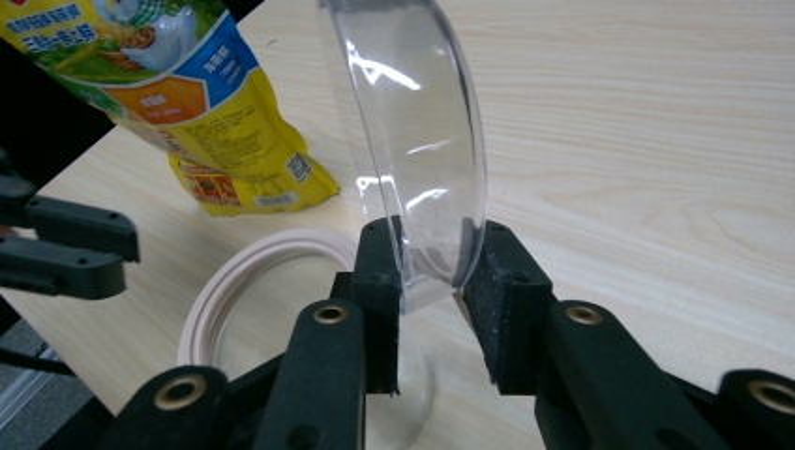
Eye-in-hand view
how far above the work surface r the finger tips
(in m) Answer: 0.122
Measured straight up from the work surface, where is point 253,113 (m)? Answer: 0.092
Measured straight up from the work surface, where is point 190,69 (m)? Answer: 0.127
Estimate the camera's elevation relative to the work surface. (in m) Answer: 0.214
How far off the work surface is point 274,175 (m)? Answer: 0.045
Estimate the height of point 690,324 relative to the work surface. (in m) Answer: 0.000
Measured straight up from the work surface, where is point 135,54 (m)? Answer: 0.142
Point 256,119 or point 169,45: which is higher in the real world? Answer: point 169,45
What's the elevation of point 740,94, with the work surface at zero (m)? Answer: 0.000
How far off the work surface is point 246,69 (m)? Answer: 0.114
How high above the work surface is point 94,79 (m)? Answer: 0.133
